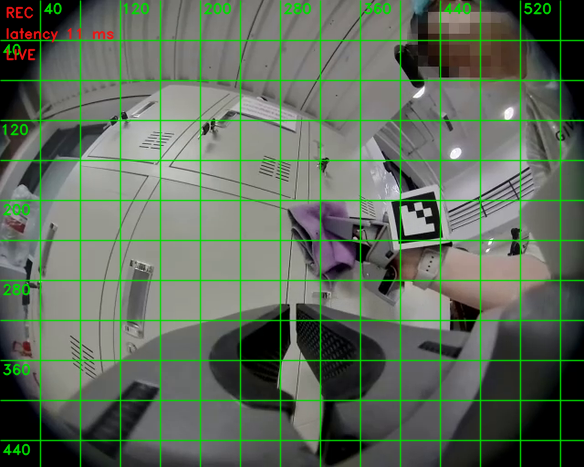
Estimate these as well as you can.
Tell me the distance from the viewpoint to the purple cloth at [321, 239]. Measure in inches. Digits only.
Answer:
9.5
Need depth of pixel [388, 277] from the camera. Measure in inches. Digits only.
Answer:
6.7
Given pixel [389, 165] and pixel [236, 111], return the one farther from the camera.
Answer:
pixel [389, 165]
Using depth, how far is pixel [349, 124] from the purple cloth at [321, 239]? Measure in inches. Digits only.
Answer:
63.1
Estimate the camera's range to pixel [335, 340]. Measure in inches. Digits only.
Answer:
2.4
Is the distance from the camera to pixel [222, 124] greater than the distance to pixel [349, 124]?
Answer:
no
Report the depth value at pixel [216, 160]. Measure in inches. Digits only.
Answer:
9.5
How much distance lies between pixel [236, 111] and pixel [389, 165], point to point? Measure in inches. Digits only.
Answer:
96.7
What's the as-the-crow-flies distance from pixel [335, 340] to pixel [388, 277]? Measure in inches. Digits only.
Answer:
6.3
